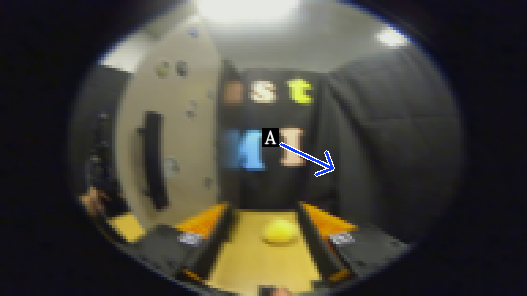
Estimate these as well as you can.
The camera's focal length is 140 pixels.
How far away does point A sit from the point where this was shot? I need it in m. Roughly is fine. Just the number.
0.83

